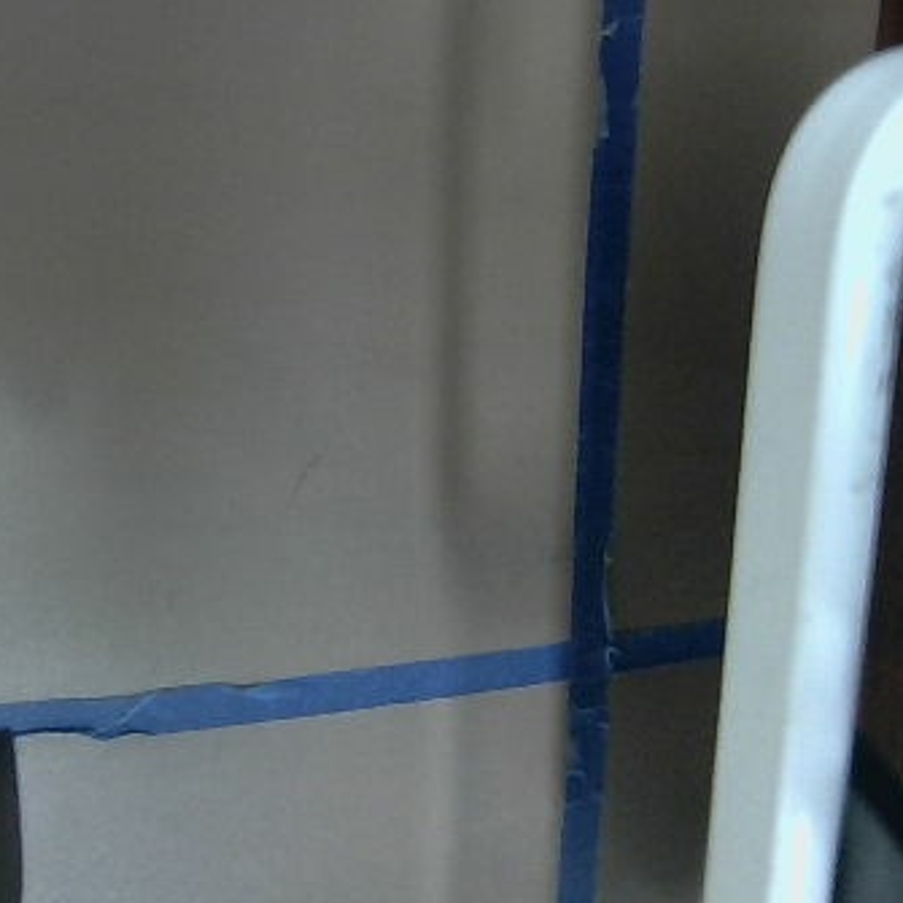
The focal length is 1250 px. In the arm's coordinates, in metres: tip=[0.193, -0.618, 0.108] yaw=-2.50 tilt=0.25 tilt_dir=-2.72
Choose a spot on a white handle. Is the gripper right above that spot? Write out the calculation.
White handle: pixel (810, 543)
Spot straight below the gripper: (228, 490)
Gap right in the image ~ 0.053 m
Gap up in the image ~ 0.027 m (measured parallel to the ground, though from here the point appears below the landing spot)
Image right, in the arm's axes = (cos(yaw), sin(yaw)) = (cos(-2.50), sin(-2.50)) = (-0.801, -0.598)
Image up, in the arm's axes = (-sin(yaw), cos(yaw)) = (0.598, -0.801)
Move = gap right * image right + gap up * image up = 0.053 * (-0.801, -0.598) + 0.027 * (0.598, -0.801) = (-0.026, -0.053) m
Target = tip + move = (0.193, -0.618) + (-0.026, -0.053) = (0.167, -0.671) m
Length of the move = sqrt((-0.026)**2 + (-0.053)**2) = 0.059 m
Lined up (within 0.02 m)? 0.059 >= 0.02, so no
